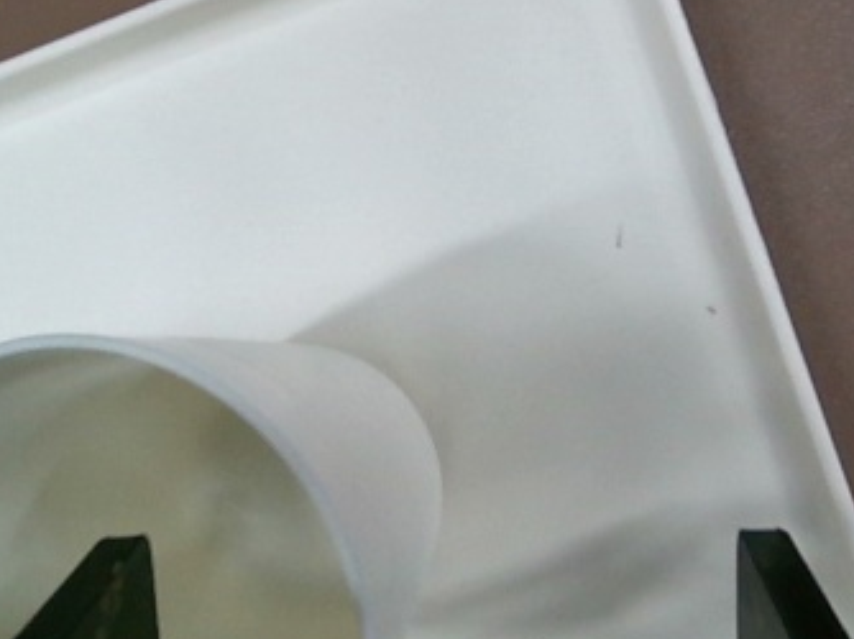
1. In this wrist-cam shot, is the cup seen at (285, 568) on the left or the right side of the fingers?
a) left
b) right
a
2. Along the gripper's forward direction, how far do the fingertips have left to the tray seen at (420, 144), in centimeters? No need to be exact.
5cm
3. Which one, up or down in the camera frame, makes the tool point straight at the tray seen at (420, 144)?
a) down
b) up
b
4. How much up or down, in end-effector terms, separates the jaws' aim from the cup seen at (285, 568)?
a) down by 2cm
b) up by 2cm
a
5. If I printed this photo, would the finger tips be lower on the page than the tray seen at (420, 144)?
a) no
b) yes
b
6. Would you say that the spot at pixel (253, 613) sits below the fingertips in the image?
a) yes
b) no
a
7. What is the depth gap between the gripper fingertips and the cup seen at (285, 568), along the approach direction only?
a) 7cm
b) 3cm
b
